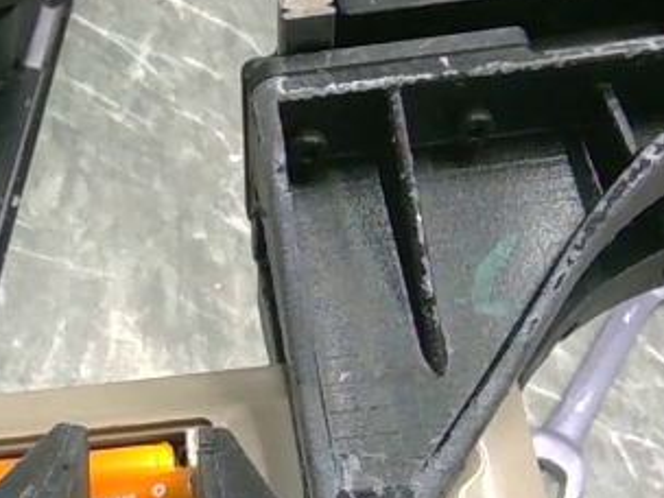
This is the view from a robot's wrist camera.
- Please tell me the depth of the point at (16, 149) as seen from the camera. In mm, please. Number only.
= 529
- Do you think the point at (147, 210) or the point at (324, 378) is closer to the camera?
= point at (324, 378)
- please estimate depth for the point at (97, 496)
In mm, please. Number only.
= 148
- I'm trying to figure out if the point at (586, 387) or the point at (496, 101) is closer to the camera. Which?
= point at (496, 101)
- Depth of the point at (538, 306) from the viewer in mm? Number only.
= 162
- Distance, the point at (538, 306) to the point at (16, 149) in mm? Number only.
= 430
- Let me check the distance from the point at (147, 210) to the point at (324, 378). In mm, please. Number only.
= 403
